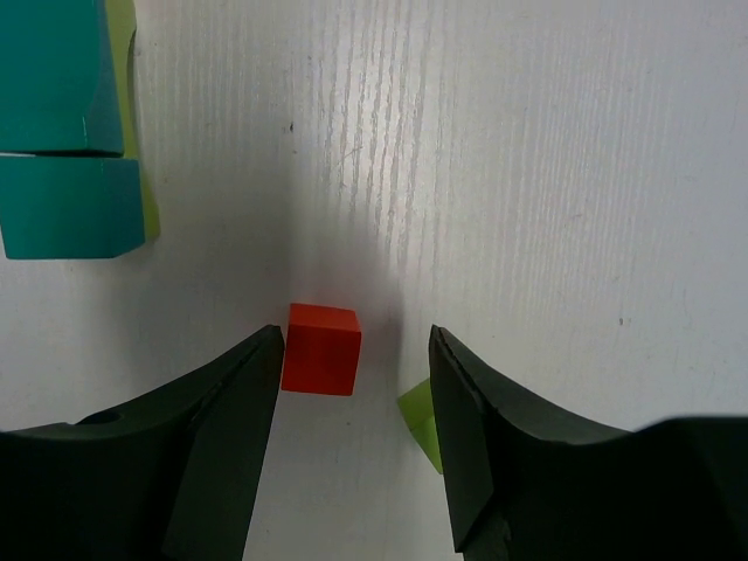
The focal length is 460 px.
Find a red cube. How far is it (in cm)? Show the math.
Pixel: (323, 341)
Endpoints: (317, 392), (327, 308)
Apparent size = √((327 - 317)² + (392 - 308)²) = 85 px
Actual size ≈ 3.1 cm
Distance = focal length · actual size / apparent size = 460 · 3.1 / 85 = 16.8 cm
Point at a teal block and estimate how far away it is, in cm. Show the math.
Pixel: (66, 207)
Endpoints: (73, 158), (73, 257)
Apparent size = 257 - 158 = 99 px
Actual size ≈ 2.4 cm
Distance = focal length · actual size / apparent size = 460 · 2.4 / 99 = 11.2 cm
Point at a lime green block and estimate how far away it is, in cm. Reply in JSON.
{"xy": [416, 403], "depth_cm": 17.9}
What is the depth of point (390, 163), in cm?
16.8
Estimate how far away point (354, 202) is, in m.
0.169
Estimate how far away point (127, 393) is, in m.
0.173
